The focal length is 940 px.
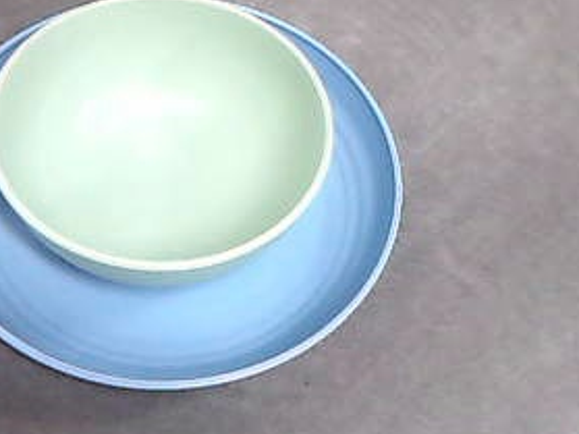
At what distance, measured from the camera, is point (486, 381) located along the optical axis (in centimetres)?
40.2

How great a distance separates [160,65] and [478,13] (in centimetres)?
18.5

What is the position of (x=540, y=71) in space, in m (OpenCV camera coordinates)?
(0.134, -0.078, 0.494)

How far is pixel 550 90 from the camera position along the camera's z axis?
1.601ft

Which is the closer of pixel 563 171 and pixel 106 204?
pixel 106 204

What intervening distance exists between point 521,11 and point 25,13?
26.5 centimetres

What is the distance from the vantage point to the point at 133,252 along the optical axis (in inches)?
15.82

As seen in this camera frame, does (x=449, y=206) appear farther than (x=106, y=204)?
Yes

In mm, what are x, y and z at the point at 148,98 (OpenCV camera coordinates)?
(-65, -55, 439)

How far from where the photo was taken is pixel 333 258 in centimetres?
41.1

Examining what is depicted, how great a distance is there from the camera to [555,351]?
0.412 metres

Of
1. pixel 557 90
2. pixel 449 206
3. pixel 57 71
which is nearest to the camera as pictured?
pixel 57 71

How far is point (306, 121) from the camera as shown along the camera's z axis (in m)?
0.414

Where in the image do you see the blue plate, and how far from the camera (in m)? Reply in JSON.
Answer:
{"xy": [328, 270], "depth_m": 0.408}

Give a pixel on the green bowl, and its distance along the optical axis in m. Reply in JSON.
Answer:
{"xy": [158, 136], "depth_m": 0.435}

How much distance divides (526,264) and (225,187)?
14.3 centimetres

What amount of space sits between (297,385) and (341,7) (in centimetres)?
21.4

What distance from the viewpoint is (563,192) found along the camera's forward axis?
45.6cm

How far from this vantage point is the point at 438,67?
1.601 ft
